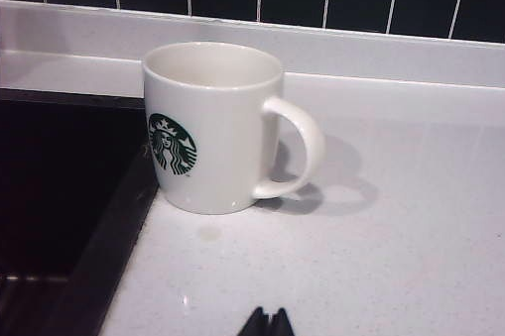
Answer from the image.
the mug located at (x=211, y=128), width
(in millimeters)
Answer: around 97 millimeters
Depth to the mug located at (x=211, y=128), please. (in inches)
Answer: around 10.3 inches
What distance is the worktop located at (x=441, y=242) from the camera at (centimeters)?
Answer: around 29.3 centimeters
